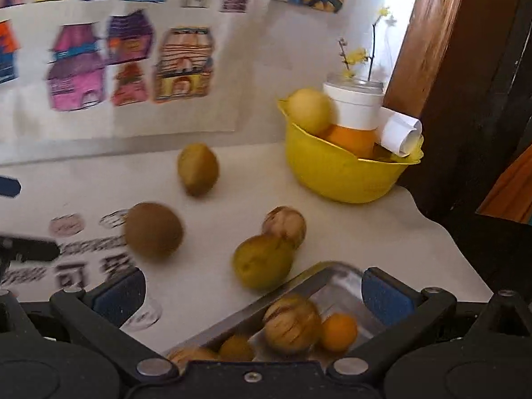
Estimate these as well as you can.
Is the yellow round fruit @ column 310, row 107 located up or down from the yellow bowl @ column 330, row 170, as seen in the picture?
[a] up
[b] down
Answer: a
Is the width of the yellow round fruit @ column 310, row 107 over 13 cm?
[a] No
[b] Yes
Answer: a
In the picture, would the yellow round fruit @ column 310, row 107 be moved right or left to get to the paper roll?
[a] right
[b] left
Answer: a
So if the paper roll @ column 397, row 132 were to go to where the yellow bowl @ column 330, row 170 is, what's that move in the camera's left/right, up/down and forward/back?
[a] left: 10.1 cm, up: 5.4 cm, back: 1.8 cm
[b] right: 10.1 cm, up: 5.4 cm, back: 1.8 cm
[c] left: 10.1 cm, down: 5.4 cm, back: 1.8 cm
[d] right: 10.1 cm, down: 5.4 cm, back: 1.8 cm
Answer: c
